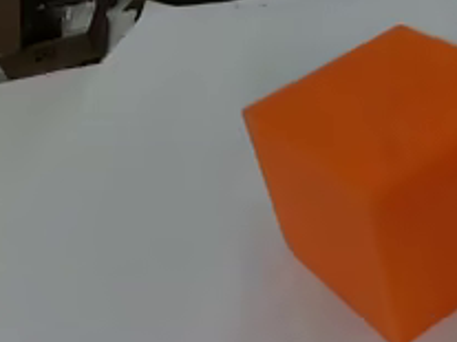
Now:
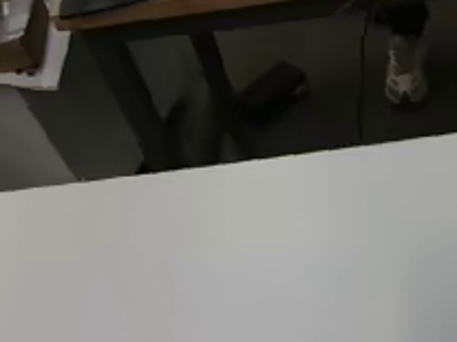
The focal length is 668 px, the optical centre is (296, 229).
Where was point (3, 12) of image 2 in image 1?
[66, 17]
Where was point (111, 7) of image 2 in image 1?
out of view
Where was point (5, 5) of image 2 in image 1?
[68, 11]
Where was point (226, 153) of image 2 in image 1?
hidden
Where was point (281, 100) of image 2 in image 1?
hidden
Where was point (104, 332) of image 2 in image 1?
hidden
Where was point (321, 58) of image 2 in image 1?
hidden
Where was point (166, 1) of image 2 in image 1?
out of view
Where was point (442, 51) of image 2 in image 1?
out of view
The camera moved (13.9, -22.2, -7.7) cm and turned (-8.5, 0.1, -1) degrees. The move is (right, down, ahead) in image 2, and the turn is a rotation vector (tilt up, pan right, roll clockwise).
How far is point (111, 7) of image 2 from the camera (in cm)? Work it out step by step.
In image 1: out of view, so can't triangulate
Depth ≈ 110.4 cm
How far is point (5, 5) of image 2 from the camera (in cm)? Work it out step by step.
In image 1: (68, 11)
Lens distortion: small
With the camera's turn undone = (68, 11) rotated by (8.5, -0.1, 1) degrees = (57, -110)
Parallax in y = -110 − 5 = -115 px
Pixels from centre = -110 − 229 = -339 px
Depth = (focal length × move down − pixels from centre × move ahead) / parallax = (668 × (-22.2) − (-339) × (-7.7)) / (-115) = (-14829.6 − 2610.3) / (-115) = -17439.9 / (-115) = 151.7 cm
